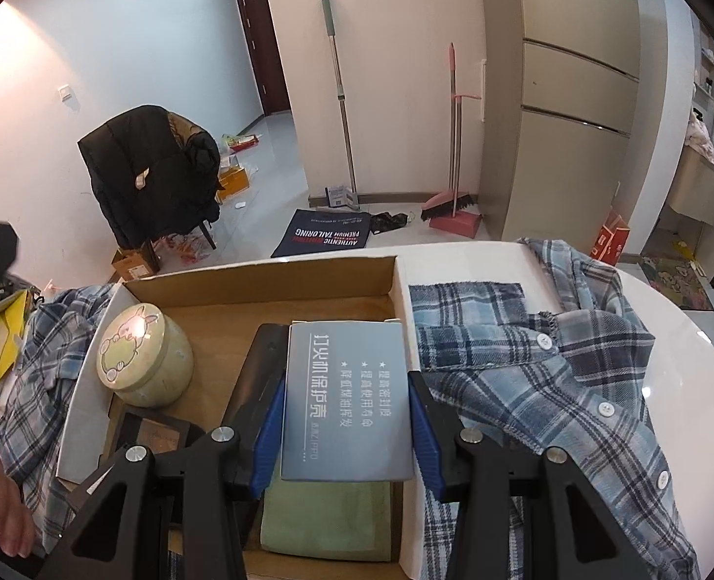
Query: What depth does the camera see point <235, 135> at in centimetres?
Result: 293.5 cm
Query: What depth does the camera see the open cardboard box at pixel <267, 278> at in centimetres?
Result: 20.7 cm
Query: What depth does the camera see point <572, 274> at in centimetres?
Result: 21.3 cm
Query: What depth does the camera see point <539, 211> at in centimetres?
Result: 105.8 cm
Query: What depth does the camera see point <238, 176> at in centimetres?
Result: 193.7 cm
Query: What depth does the camera see point <320, 109> at in centimetres?
Result: 127.0 cm
